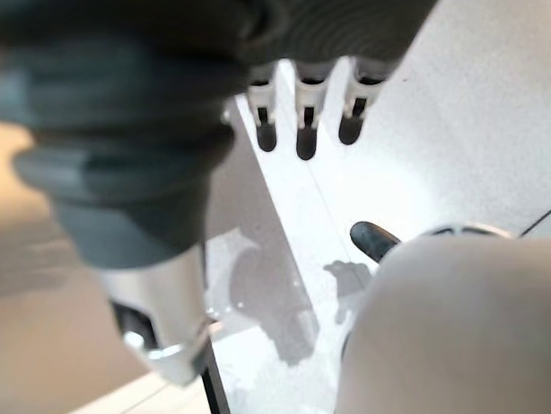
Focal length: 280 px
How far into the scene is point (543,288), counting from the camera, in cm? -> The camera is 13.7 centimetres from point (543,288).
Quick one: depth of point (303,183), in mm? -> About 637 millimetres.
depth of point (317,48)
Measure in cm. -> 7.2 centimetres from the camera.
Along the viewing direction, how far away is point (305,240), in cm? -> Somewhere near 61.3 centimetres.
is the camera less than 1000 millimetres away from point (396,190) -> yes
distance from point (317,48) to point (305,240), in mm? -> My estimate is 555 millimetres.
